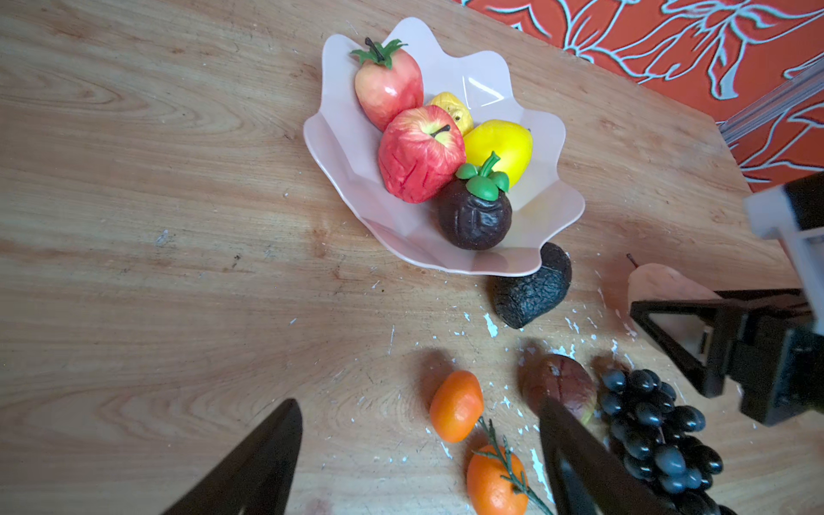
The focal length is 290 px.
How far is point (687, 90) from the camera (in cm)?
59.1
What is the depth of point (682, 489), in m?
0.210
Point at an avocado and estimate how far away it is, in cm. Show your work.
Pixel: (528, 295)
Opposite edges: (497, 313), (570, 260)
Apparent span = √((570 − 497)² + (313 − 260)²) = 90 px
Physical span ≈ 7.4 cm
Distance = focal length × physical span / apparent span = 290 × 7.4 / 90 = 23.8 cm
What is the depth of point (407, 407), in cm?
21.3
